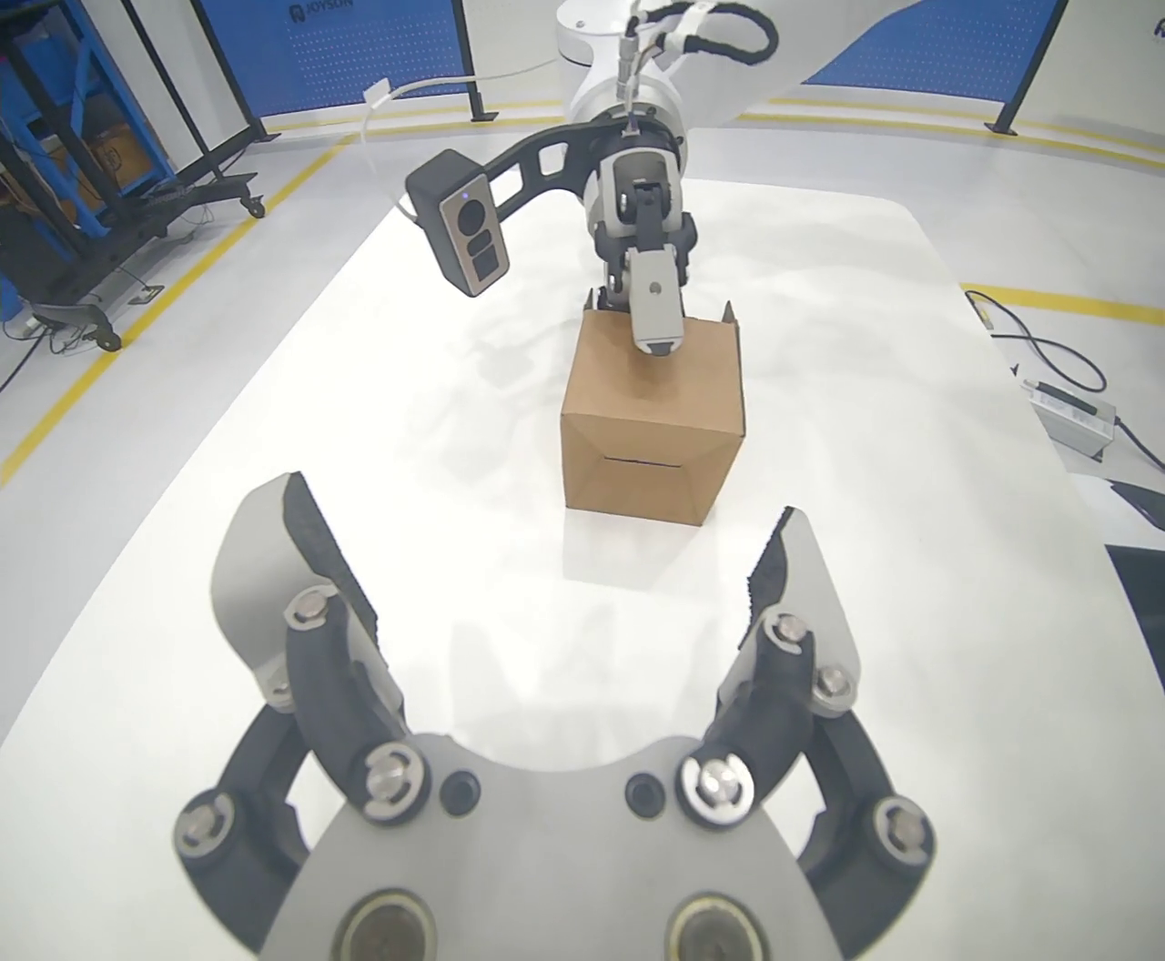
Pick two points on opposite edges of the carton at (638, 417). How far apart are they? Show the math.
Actual size ≈ 8.2 cm
Opposite edges: (560, 420), (743, 415)
Apparent size = sqrt((743 - 560)^2 + (420 - 415)^2) = 183 px
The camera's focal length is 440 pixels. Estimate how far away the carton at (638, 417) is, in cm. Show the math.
Depth = focal length * actual size / apparent size = 440 * 8.2 / 183 = 19.7 cm
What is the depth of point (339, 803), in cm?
17.8
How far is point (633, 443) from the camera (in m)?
0.204
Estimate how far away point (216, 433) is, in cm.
30.8
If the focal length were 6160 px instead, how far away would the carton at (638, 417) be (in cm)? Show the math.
Depth = focal length * actual size / apparent size = 6160 * 8.2 / 183 = 276.0 cm
